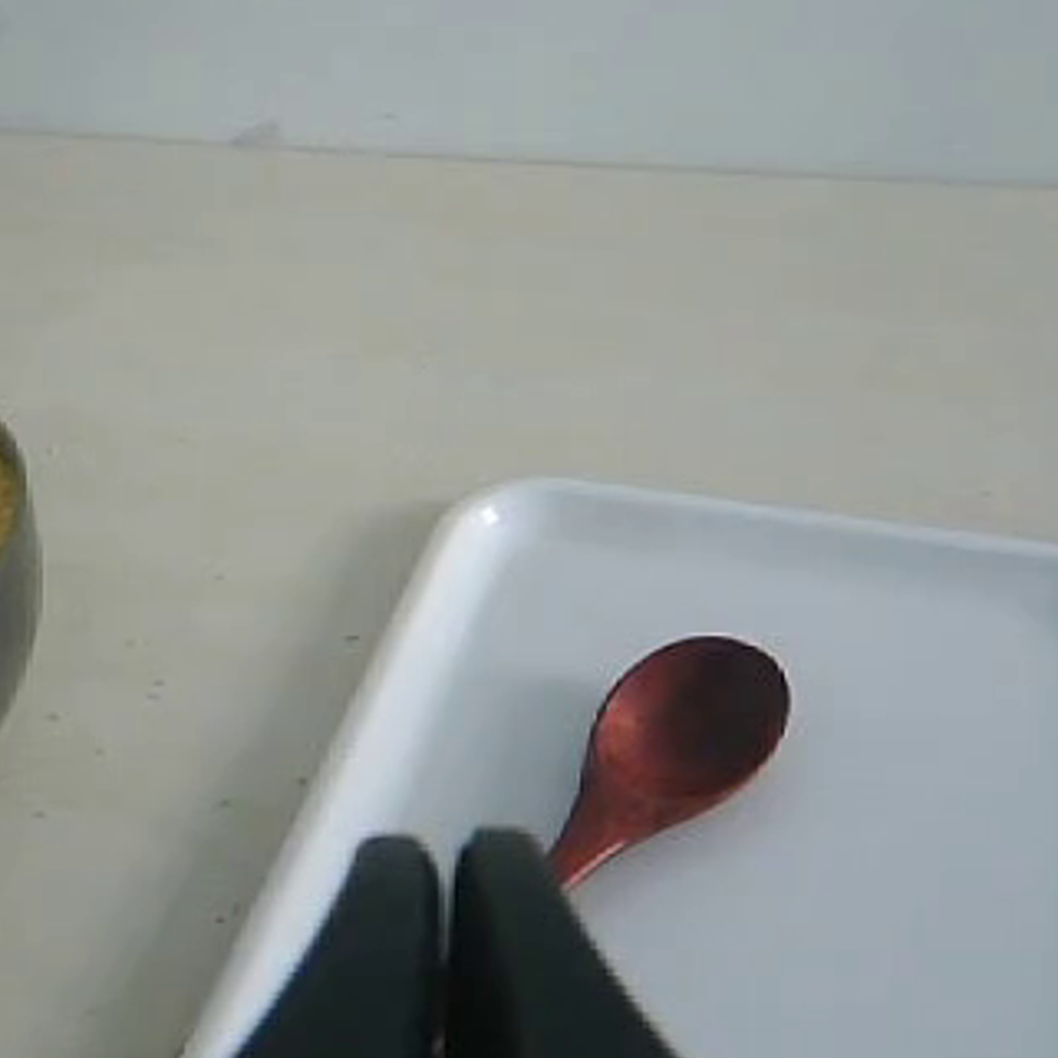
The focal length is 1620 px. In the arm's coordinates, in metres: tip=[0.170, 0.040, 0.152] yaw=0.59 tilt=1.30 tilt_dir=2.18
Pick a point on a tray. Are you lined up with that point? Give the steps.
Tray: at (950, 957)
Where the gripper would land, going straight down: below the image
Gap right in the image ≈ 0.094 m
Gap up in the image ≈ 0.139 m
Image right, in the arm's axes = (cos(yaw), sin(yaw)) = (cos(0.59), sin(0.59)) = (0.831, 0.556)
Image up, in the arm's axes = (-sin(yaw), cos(yaw)) = (-0.556, 0.831)
Move = gap right * image right + gap up * image up = 0.094 * (0.831, 0.556) + 0.139 * (-0.556, 0.831) = (0.001, 0.168) m
Goal = tip + move = (0.170, 0.040) + (0.001, 0.168) = (0.171, 0.208) m
Distance to move = sqrt(0.001^2 + 0.168^2) = 0.168 m
Lined up (within 0.02 m)? 0.168 >= 0.02, so no
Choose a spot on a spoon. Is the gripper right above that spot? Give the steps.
Spoon: at (687, 726)
Where the gripper would land, going straight down: below the image
Gap right in the image ≈ 0.047 m
Gap up in the image ≈ 0.197 m
Image right, in the arm's axes = (cos(yaw), sin(yaw)) = (cos(0.59), sin(0.59)) = (0.831, 0.556)
Image up, in the arm's axes = (-sin(yaw), cos(yaw)) = (-0.556, 0.831)
Move = gap right * image right + gap up * image up = 0.047 * (0.831, 0.556) + 0.197 * (-0.556, 0.831) = (-0.070, 0.190) m
Goal = tip + move = (0.170, 0.040) + (-0.070, 0.190) = (0.100, 0.230) m
Distance to move = sqrt((-0.070)^2 + 0.190^2) = 0.202 m
Lined up (within 0.02 m)? 0.202 >= 0.02, so no
